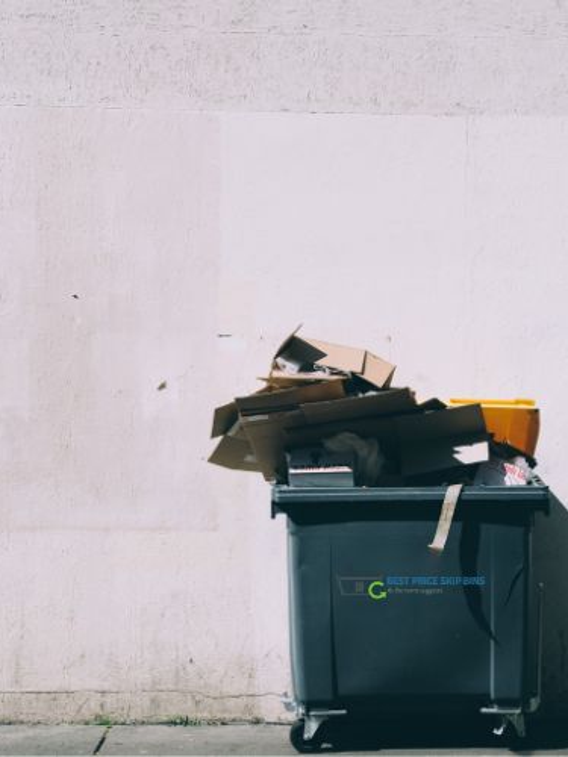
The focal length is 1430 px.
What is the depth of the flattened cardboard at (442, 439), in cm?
548.4
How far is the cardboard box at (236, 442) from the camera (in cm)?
571.9
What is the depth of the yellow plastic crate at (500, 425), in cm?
564.6
